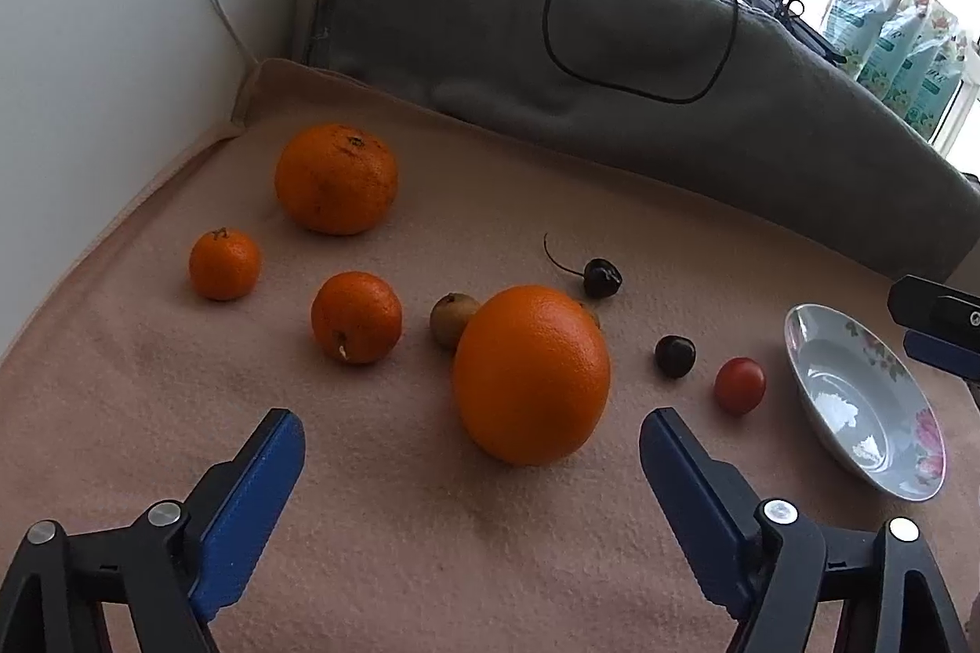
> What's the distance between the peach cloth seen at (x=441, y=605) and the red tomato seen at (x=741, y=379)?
~19.6 cm.
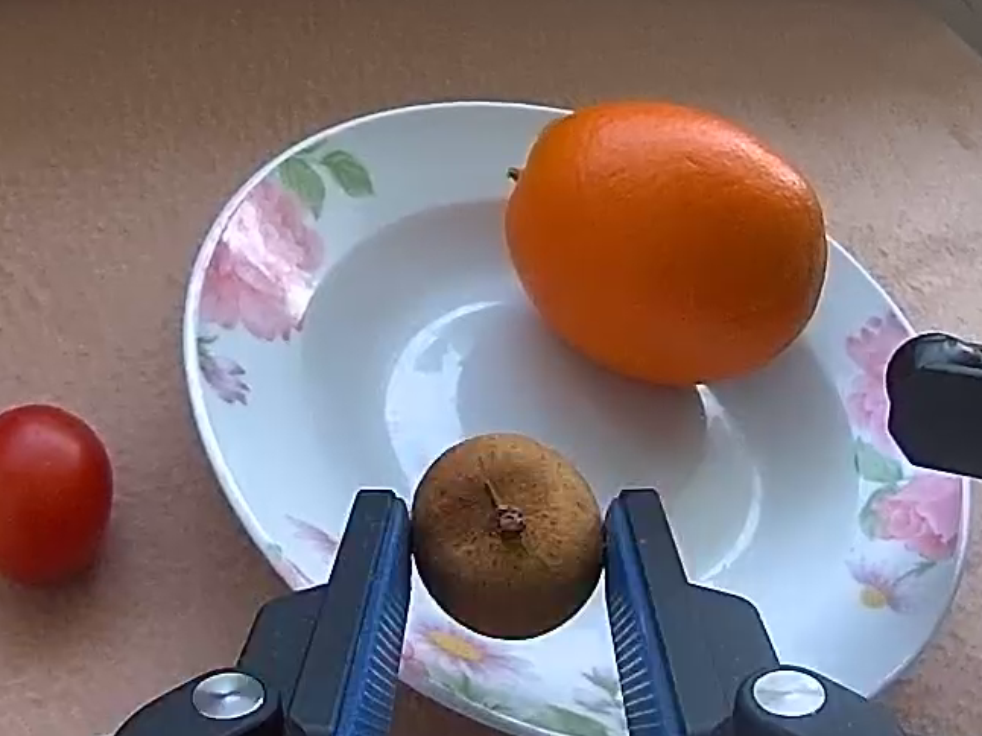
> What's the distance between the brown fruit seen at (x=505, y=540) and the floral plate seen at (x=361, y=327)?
~10.6 cm.
